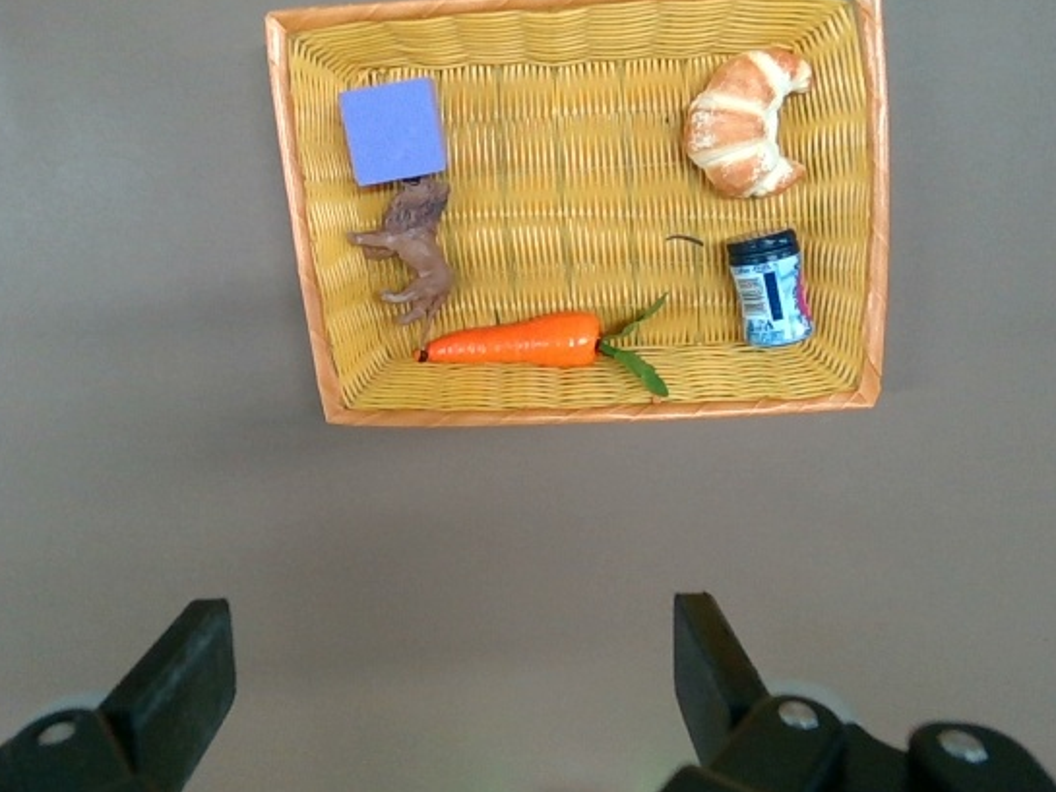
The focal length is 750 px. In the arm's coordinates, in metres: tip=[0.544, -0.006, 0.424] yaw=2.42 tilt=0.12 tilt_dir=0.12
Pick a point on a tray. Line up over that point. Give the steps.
Tray: pixel (580, 8)
Spot straight below the gripper: (529, 301)
Gap right in the picture ≈ 0.035 m
Gap up in the picture ≈ 0.200 m
Picture right, in the arm's axes = (cos(yaw), sin(yaw)) = (cos(2.42), sin(2.42)) = (-0.751, 0.661)
Picture up, in the arm's axes = (-sin(yaw), cos(yaw)) = (-0.661, -0.751)
Move = gap right · picture right + gap up · picture up = 0.035 · (-0.751, 0.661) + 0.200 · (-0.661, -0.751) = (-0.158, -0.127) m
Target = tip + move = (0.544, -0.006) + (-0.158, -0.127) = (0.386, -0.133) m
Distance to move = √((-0.158)² + (-0.127)²) = 0.203 m
Lined up already (within 0.02 m)? 0.203 ≥ 0.02, so no
